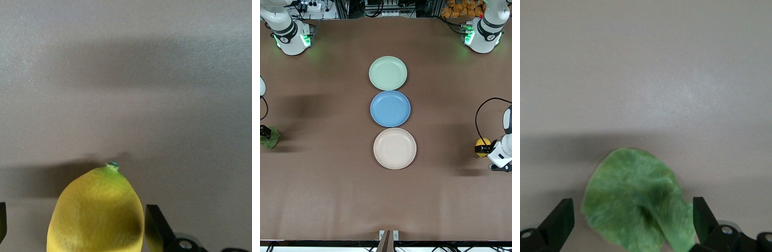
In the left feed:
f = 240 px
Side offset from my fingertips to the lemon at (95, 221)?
The horizontal offset in the image from the tool tip to the lemon at (95, 221) is 13 mm to the right.
